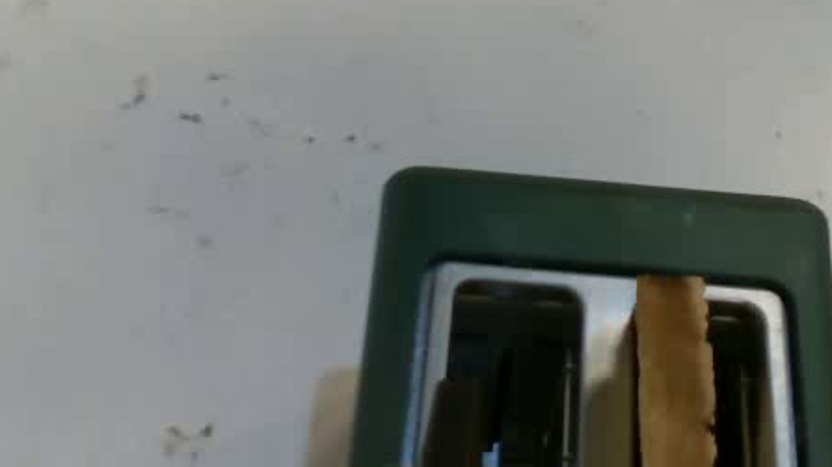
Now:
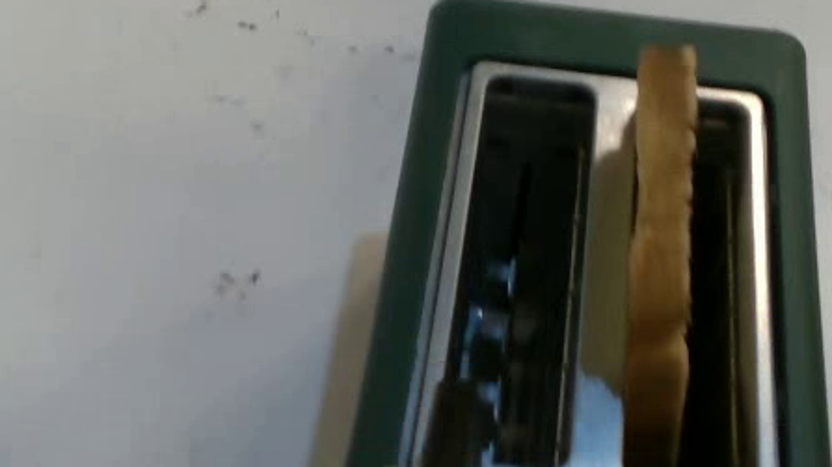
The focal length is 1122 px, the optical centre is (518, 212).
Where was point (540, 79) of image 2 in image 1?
[517, 280]
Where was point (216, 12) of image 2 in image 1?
[155, 102]
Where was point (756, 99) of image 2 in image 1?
[773, 297]
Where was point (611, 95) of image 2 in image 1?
[602, 296]
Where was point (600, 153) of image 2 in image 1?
[590, 382]
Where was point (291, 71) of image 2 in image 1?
[242, 172]
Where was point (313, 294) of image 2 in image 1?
[272, 449]
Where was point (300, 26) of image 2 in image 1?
[251, 116]
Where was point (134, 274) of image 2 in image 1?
[69, 434]
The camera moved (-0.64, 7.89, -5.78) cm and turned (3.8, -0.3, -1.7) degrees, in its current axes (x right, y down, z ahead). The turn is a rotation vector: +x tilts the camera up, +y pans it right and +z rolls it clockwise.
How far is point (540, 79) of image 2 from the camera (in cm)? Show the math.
In image 1: (517, 280)
Lens distortion: small
Without the rotation = (517, 280) rotated by (-3.8, 0.3, 1.7) degrees = (520, 355)
Disparity in y = 355 - 79 = 276 px
Pixels from centre = 355 - 212 = 143 px
Depth = (focal length * move down - pixels from centre * move ahead) / disparity = (1122 * 7.89 - 143 * (-5.78)) / 276 = (8852.58 - (-826.54)) / 276 = 9679.12 / 276 = 35.1 cm
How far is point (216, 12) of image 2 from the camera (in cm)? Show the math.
In image 1: (155, 102)
Lens distortion: small
Without the rotation = (155, 102) rotated by (-3.8, 0.3, 1.7) degrees = (165, 166)
Disparity in y = 166 - 12 = 154 px
Pixels from centre = 166 - 212 = -46 px
Depth = (focal length * move down - pixels from centre * move ahead) / disparity = (1122 * 7.89 - (-46) * (-5.78)) / 154 = (8852.58 - 265.88) / 154 = 8586.7 / 154 = 55.8 cm
